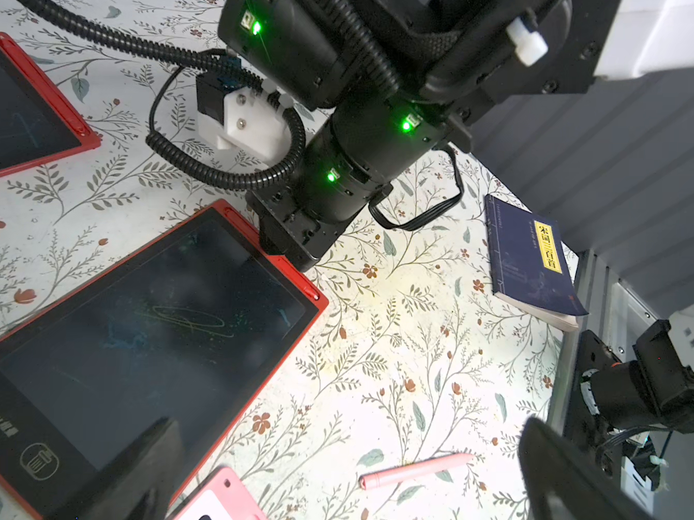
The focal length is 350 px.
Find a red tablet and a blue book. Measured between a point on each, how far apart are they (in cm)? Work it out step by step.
Red tablet: pixel (170, 340), depth ≈ 25.8 cm
Blue book: pixel (532, 280), depth ≈ 49.1 cm
Offset across the image ≈ 39.2 cm
Depth offset = 49.1 - 25.8 = 23.3 cm
Total distance = sqrt(offset across the image^2 + depth offset^2) = sqrt(39.2^2 + 23.3^2) = 45.6 cm
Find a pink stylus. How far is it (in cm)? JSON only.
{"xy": [436, 465], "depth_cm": 30.2}
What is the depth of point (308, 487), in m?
0.251
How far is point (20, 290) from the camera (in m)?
0.236
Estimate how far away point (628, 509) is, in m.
0.064
